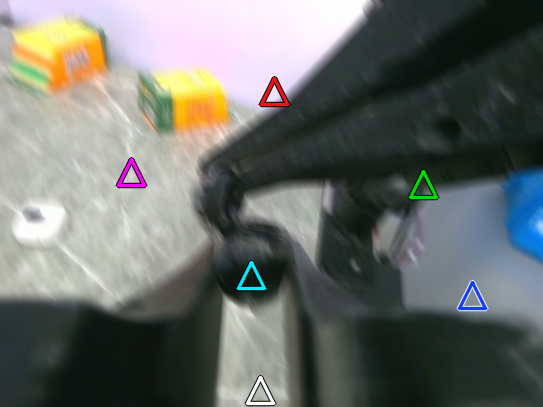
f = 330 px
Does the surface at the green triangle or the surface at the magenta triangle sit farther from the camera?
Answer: The surface at the magenta triangle
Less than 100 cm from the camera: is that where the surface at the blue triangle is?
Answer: Yep
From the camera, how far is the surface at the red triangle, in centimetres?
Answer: 69.0 cm
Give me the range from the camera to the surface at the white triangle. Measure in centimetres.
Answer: 32.7 cm
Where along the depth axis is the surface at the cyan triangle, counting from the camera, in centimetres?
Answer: 10.6 cm
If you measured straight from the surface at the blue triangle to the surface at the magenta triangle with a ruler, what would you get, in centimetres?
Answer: 52.8 cm
